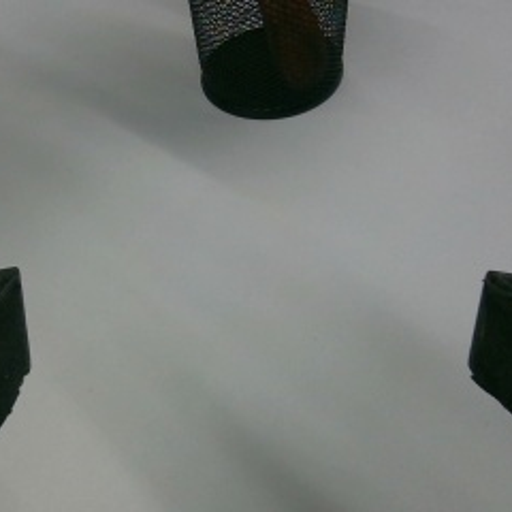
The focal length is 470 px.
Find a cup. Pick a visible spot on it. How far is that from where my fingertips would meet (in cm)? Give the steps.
Where the fingertips would meet: at (242, 282), depth ~ 11.2 cm
Cup: at (272, 54), depth ~ 22.8 cm
Forward = object depth - fingertip depth = 22.8 - 11.2 = 11.6 cm
Right of the fingertips ~ 2.4 cm
Down from the fingertips ~ -10.6 cm
Total distance = sqrt(forward**2 + right**2 + down**2) = sqrt(11.6**2 + 2.4**2 + (-10.6)**2) = 15.9 cm
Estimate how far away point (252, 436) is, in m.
0.163
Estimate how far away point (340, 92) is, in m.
0.259
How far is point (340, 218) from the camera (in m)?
0.210
